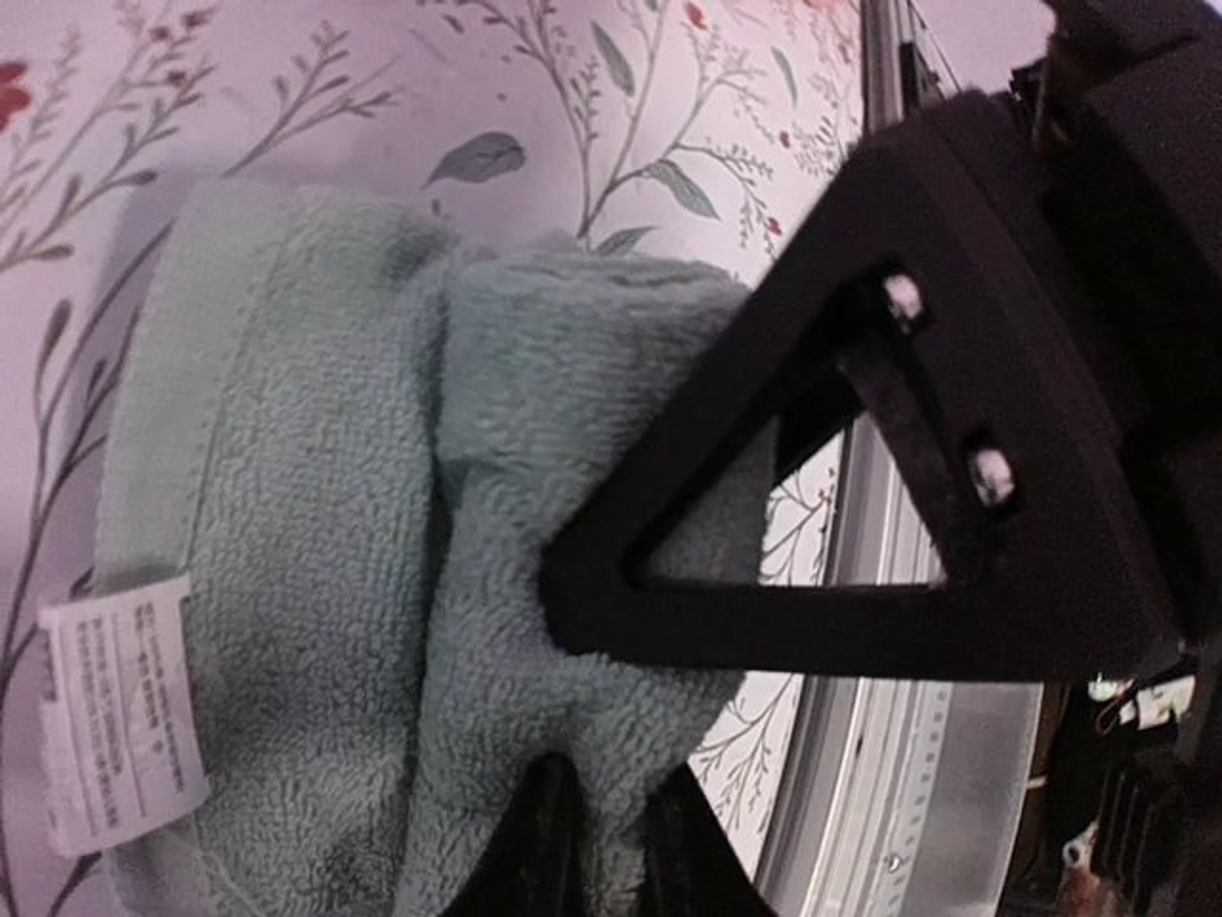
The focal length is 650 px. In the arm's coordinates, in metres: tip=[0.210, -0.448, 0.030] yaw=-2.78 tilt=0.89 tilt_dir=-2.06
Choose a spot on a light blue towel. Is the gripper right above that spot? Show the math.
Light blue towel: pixel (367, 409)
Where the gripper would land: (498, 730)
Gap right in the picture ≈ -0.031 m
Gap up in the picture ≈ 0.057 m
Picture right, in the arm's axes = (cos(yaw), sin(yaw)) = (cos(-2.78), sin(-2.78)) = (-0.935, -0.354)
Picture up, in the arm's axes = (-sin(yaw), cos(yaw)) = (0.354, -0.935)
Move = gap right * picture right + gap up * picture up = -0.031 * (-0.935, -0.354) + 0.057 * (0.354, -0.935) = (0.049, -0.042) m
Goal = tip + move = (0.210, -0.448) + (0.049, -0.042) = (0.259, -0.490) m
Distance to move = sqrt(0.049^2 + (-0.042)^2) = 0.065 m
Lined up (within 0.02 m)? 0.065 >= 0.02, so no
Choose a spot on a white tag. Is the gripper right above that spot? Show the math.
White tag: pixel (121, 749)
Where the gripper would land: (498, 730)
Gap right in the picture ≈ -0.068 m
Gap up in the picture ≈ 0.009 m (measured in the arm's xy plane; from this camera angle, the point appears below the landing spot)
Picture right, in the arm's axes = (cos(yaw), sin(yaw)) = (cos(-2.78), sin(-2.78)) = (-0.935, -0.354)
Picture up, in the arm's axes = (-sin(yaw), cos(yaw)) = (0.354, -0.935)
Move = gap right * picture right + gap up * picture up = -0.068 * (-0.935, -0.354) + 0.009 * (0.354, -0.935) = (0.067, 0.016) m
Goal = tip + move = (0.210, -0.448) + (0.067, 0.016) = (0.277, -0.432) m
Distance to move = sqrt(0.067^2 + 0.016^2) = 0.069 m
Lined up (within 0.02 m)? 0.069 >= 0.02, so no
